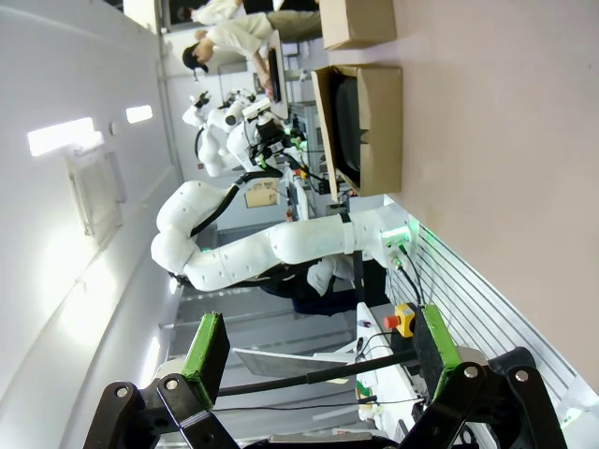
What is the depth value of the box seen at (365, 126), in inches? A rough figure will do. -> roughly 23 in
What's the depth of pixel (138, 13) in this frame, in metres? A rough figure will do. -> roughly 4.01 m
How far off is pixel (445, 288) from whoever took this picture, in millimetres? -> roughly 784 mm
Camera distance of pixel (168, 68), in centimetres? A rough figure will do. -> roughly 488 cm
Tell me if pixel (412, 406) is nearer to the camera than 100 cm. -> yes
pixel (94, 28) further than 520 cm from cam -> no
